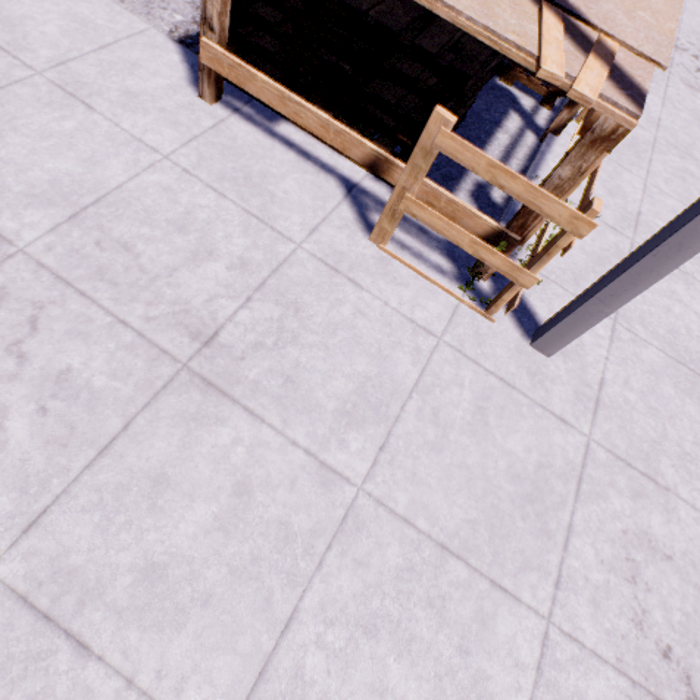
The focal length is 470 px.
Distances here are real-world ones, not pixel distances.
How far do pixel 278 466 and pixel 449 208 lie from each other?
2196 mm

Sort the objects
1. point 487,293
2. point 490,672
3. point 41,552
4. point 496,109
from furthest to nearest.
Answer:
1. point 496,109
2. point 487,293
3. point 490,672
4. point 41,552

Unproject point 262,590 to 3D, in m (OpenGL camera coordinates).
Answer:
(-0.43, -1.16, -2.41)

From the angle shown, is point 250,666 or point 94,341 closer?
point 250,666

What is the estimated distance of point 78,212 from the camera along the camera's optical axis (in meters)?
3.03

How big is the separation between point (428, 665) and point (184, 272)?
8.54 feet

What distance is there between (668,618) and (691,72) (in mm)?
8784

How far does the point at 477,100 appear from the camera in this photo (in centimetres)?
550

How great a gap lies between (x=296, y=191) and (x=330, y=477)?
88.2 inches

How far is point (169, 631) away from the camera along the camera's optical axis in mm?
2222

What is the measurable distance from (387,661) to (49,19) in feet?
17.6

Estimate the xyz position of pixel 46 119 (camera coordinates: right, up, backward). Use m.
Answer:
(-2.25, 1.71, -3.29)

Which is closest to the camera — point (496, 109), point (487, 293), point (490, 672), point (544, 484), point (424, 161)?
point (490, 672)

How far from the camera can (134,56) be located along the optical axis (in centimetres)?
388

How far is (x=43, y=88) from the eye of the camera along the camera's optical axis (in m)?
3.42

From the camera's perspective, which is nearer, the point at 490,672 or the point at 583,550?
the point at 490,672

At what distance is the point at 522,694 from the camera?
256cm

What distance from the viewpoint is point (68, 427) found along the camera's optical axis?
8.05 feet

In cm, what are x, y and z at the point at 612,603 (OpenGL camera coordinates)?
(152, -146, -292)

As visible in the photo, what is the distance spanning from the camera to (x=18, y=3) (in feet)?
12.4

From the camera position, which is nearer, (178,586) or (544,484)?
(178,586)

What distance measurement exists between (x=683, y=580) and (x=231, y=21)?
5.20 meters

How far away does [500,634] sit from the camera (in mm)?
2655
